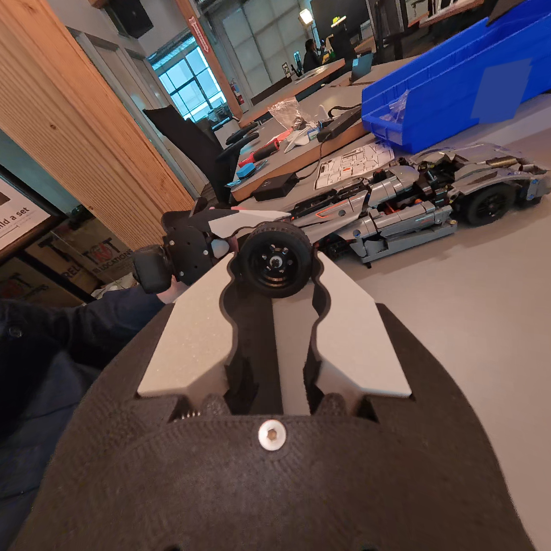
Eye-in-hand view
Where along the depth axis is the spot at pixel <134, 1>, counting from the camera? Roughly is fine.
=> 4128 millimeters
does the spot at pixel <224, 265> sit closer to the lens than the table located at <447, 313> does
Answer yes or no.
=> yes
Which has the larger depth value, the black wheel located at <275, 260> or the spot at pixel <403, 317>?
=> the spot at pixel <403, 317>
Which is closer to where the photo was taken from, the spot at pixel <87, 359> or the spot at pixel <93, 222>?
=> the spot at pixel <87, 359>
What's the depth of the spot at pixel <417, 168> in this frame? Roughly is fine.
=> 298 millimeters
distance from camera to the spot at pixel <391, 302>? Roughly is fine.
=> 233 millimeters
